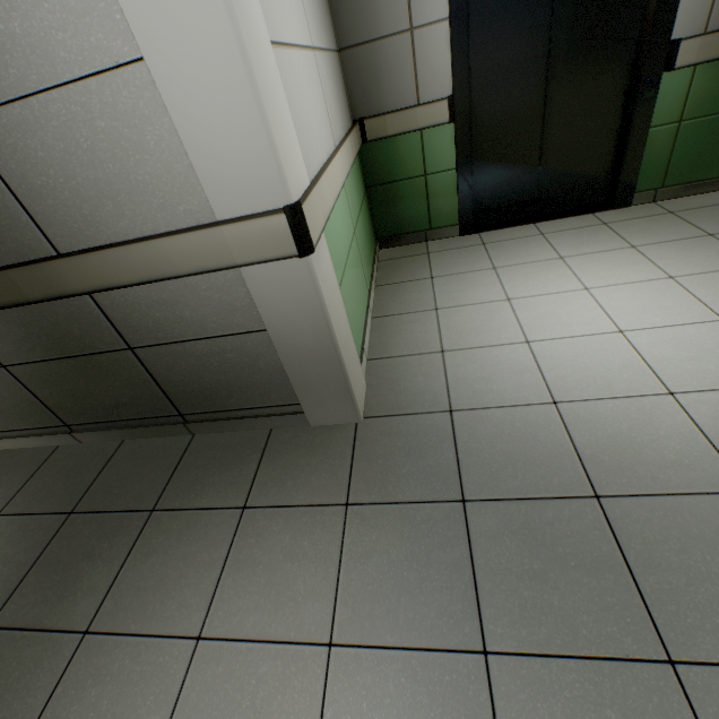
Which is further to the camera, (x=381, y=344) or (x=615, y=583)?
(x=381, y=344)

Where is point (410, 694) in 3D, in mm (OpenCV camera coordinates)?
(154, 1002, 1084)

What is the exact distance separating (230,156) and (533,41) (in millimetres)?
2898

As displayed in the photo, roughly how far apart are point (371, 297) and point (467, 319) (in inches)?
30.2

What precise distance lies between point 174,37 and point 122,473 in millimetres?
2039

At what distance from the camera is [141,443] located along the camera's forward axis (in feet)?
7.25

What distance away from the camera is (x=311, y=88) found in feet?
5.91

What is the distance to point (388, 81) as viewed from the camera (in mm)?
2866

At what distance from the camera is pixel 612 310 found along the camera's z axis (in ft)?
7.31

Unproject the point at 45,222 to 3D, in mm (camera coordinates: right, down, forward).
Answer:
(-1221, -534, 1405)

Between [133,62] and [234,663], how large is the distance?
193 cm

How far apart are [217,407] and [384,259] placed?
2.21 meters

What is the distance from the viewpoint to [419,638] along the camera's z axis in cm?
118

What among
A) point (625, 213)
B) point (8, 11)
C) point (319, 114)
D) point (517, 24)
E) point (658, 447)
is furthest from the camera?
point (625, 213)

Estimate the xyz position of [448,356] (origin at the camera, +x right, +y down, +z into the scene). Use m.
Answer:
(0.54, -0.02, 2.22)

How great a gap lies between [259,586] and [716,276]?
122 inches

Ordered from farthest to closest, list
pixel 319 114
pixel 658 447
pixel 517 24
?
pixel 517 24 > pixel 319 114 > pixel 658 447

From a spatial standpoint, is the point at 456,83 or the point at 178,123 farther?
the point at 456,83

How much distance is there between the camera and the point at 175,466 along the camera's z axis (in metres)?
2.00

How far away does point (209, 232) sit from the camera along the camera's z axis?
133cm

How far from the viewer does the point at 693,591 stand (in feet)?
3.70

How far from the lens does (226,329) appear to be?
5.46ft
